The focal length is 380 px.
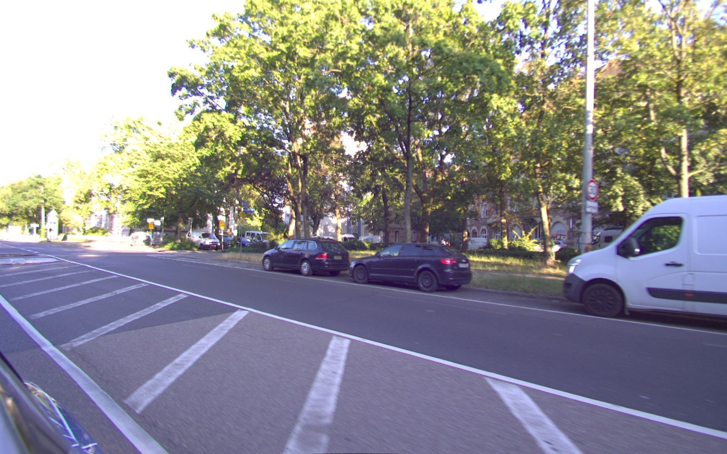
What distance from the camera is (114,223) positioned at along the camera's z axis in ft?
186

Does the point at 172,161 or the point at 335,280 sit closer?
the point at 335,280

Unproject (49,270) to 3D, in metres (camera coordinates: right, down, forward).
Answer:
(-10.62, 1.51, 13.01)

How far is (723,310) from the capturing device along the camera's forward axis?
6.57 m

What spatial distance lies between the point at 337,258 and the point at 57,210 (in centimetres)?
7610

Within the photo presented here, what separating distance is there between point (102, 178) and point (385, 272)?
170ft

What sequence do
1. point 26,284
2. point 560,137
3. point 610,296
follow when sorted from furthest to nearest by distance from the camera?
point 560,137
point 26,284
point 610,296

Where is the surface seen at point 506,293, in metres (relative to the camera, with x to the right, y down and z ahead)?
(4.40, 1.95, 11.16)

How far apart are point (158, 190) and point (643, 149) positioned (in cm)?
3640

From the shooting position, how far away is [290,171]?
26292mm

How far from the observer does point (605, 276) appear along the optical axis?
7849 millimetres

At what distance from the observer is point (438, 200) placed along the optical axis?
2423 centimetres

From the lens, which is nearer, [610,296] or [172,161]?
[610,296]

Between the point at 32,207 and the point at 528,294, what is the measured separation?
8352 centimetres

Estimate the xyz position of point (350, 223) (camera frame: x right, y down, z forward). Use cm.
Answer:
(-124, -42, 6529)

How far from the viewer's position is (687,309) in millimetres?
6889

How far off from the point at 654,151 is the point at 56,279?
2019cm

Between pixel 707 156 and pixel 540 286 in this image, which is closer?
pixel 540 286

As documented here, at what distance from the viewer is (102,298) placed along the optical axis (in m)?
7.97

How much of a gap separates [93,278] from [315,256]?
696 centimetres

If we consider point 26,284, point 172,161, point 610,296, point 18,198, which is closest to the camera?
point 610,296

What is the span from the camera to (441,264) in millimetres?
10713

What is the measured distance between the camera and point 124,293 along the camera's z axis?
8.53m
